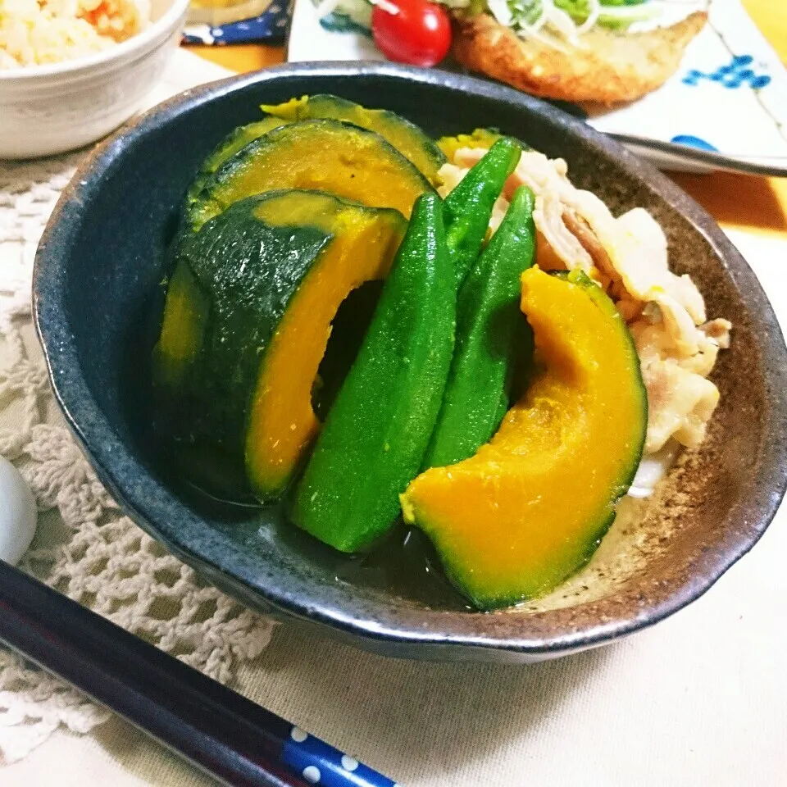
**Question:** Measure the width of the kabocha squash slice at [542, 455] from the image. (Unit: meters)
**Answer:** 0.027 meters

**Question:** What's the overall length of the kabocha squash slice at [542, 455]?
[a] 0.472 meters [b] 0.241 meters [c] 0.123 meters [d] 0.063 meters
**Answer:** d

